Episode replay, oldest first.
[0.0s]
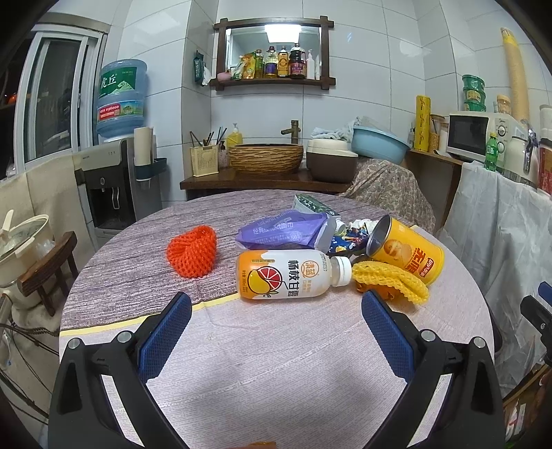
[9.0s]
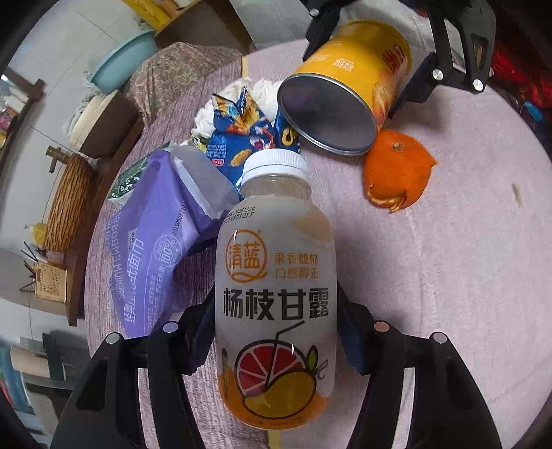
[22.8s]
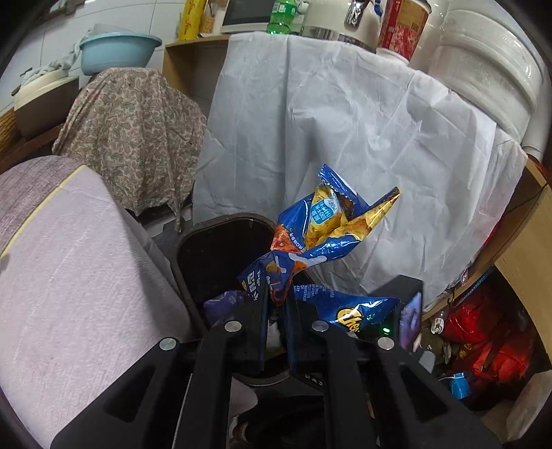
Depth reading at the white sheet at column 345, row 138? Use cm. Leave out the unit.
30.8
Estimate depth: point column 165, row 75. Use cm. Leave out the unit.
77.2
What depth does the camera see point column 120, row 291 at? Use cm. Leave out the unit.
11.6
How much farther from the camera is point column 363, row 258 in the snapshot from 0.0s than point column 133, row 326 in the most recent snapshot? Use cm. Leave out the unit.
19.5
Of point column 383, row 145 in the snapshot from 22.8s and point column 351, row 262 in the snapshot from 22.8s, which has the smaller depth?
point column 383, row 145 in the snapshot from 22.8s
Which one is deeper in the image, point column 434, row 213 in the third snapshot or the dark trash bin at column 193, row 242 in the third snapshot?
dark trash bin at column 193, row 242 in the third snapshot
